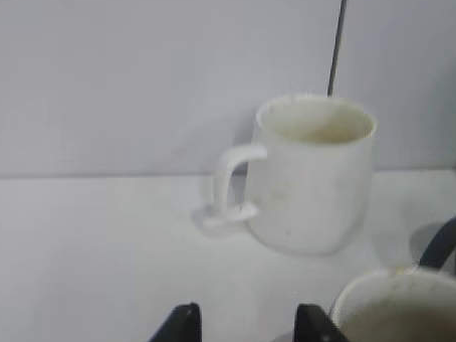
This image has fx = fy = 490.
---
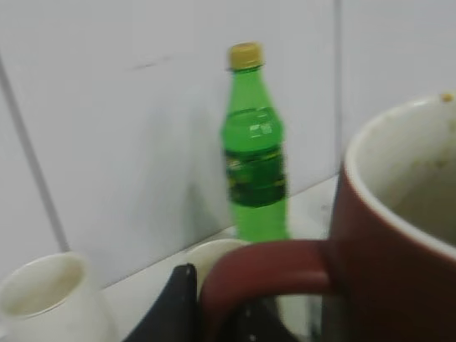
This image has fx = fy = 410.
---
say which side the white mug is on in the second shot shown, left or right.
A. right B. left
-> B.
